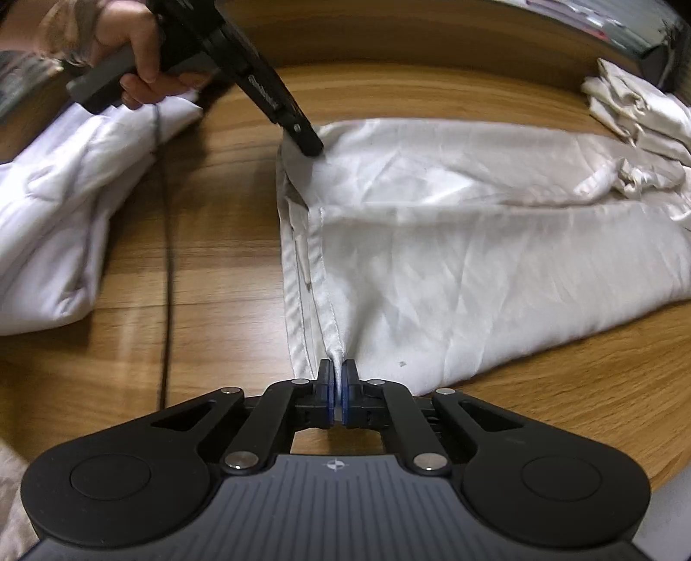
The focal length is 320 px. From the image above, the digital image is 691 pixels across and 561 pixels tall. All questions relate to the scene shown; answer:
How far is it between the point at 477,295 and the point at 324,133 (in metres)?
0.172

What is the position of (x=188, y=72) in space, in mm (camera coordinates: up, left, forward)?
(145, 95, 161)

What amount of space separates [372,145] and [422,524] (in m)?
0.257

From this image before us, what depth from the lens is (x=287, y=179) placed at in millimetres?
229

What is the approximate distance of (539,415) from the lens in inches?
6.90

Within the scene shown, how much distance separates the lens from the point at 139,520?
36mm

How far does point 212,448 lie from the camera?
0.065 metres

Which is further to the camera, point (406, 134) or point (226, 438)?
point (406, 134)

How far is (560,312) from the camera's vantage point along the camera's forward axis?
196 mm

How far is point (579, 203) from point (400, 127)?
178 mm

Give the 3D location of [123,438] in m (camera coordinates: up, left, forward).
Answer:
(-0.032, 0.047, 0.056)

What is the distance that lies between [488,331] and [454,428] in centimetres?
13.3

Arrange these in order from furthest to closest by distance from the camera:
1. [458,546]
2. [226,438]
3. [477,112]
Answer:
[477,112] → [226,438] → [458,546]

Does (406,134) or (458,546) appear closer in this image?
(458,546)

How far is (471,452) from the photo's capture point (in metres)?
0.062

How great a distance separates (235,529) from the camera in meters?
0.039

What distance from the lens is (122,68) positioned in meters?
0.142

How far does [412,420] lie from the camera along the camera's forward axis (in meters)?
0.074

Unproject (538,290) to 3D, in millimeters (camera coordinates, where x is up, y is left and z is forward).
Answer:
(3, -148, 203)

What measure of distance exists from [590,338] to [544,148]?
19.1 cm

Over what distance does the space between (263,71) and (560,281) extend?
0.824 ft

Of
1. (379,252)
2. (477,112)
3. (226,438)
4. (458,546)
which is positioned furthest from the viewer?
(477,112)

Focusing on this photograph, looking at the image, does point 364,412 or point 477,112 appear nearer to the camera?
point 364,412
